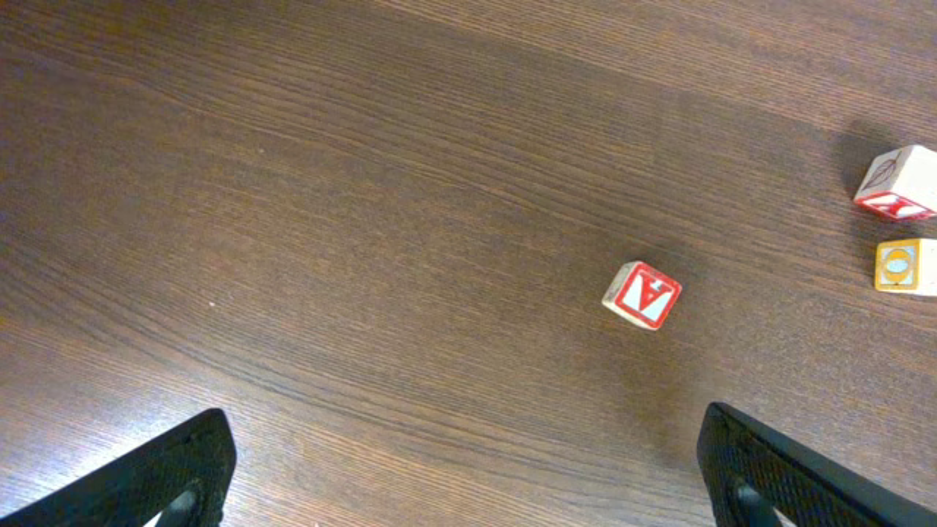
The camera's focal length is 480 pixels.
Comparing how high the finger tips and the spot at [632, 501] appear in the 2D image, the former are higher.
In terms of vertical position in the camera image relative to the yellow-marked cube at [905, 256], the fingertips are further down.
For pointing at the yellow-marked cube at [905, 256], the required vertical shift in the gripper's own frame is down.
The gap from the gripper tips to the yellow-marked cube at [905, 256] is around 31.1 cm.
